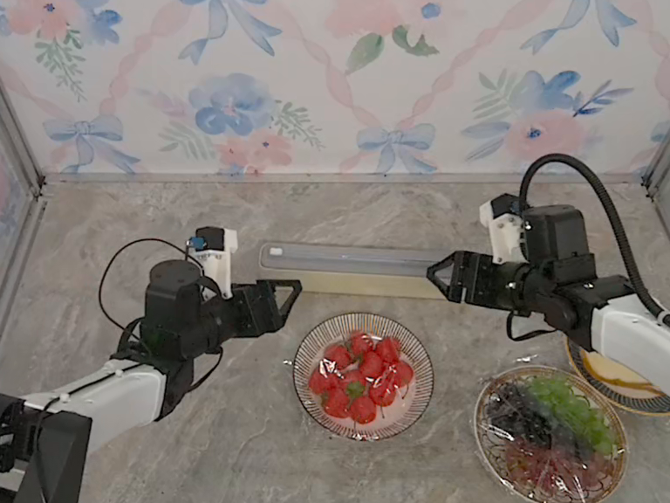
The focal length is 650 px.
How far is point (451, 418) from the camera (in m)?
0.94
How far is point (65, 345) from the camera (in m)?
1.01
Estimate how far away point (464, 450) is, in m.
0.91
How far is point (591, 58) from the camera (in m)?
1.08
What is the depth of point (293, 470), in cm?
89.1
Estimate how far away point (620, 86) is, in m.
1.12
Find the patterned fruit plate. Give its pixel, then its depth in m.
(495, 466), 0.863 m
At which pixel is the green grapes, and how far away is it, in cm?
(560, 395), 91.5 cm
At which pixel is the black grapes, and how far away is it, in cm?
(514, 409), 90.1 cm
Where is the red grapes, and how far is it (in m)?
(553, 472), 0.841 m
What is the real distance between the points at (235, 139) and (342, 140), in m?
0.20
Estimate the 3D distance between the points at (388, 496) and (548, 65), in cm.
73.0
